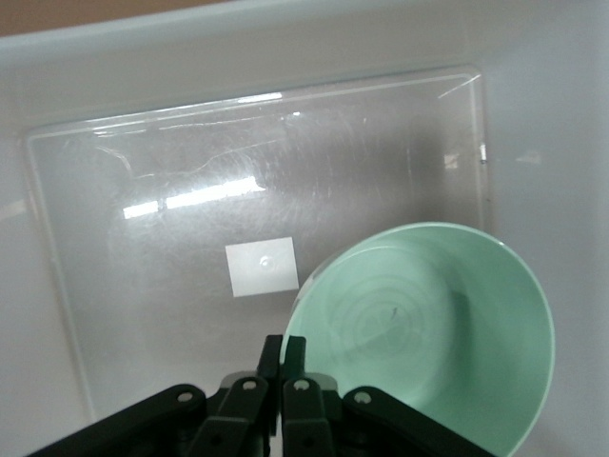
Given the point at (236, 350) and the bowl at (433, 328), return the one farther from the camera.
The point at (236, 350)
The point at (232, 438) to the point at (122, 330), how far?
203 millimetres
In this image, which is closer: the small white label at (260, 268) or the point at (232, 438)?
The point at (232, 438)
Of the point at (520, 122) and the box at (114, 143), which is a longer way from the camera?
The box at (114, 143)
